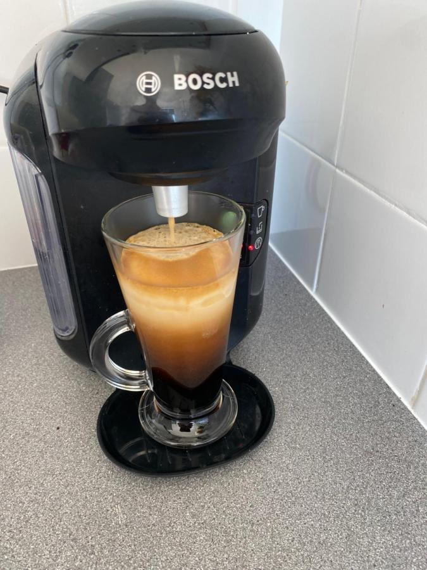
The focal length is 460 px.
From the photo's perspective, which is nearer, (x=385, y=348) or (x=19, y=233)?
(x=385, y=348)

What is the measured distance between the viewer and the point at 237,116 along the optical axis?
257 mm

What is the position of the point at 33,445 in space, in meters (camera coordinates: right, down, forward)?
(-0.17, 0.15, 0.43)

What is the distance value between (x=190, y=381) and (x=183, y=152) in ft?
0.75

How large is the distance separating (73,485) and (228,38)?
14.1 inches

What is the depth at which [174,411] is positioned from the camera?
1.45 ft

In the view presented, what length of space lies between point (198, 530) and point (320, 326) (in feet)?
0.95

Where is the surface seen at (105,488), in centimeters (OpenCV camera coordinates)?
(-9, 17, 39)

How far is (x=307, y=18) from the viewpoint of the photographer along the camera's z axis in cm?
55

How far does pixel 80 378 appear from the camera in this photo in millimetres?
501

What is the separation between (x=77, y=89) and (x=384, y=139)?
309 millimetres

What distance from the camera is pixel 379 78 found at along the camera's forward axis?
44 cm

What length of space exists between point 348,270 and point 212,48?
35 cm

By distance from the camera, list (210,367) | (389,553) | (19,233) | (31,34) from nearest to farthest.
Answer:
(389,553), (210,367), (31,34), (19,233)

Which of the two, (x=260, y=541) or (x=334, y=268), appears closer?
(x=260, y=541)

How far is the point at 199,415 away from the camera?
1.46ft

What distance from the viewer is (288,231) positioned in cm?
68

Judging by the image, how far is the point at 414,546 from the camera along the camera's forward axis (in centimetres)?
35

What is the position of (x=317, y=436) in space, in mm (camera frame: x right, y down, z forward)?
(97, 141, 434)

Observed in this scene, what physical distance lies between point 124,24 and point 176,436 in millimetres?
334

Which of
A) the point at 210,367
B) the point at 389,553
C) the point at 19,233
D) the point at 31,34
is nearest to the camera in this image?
the point at 389,553

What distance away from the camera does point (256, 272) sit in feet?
1.53

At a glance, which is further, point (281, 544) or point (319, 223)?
point (319, 223)
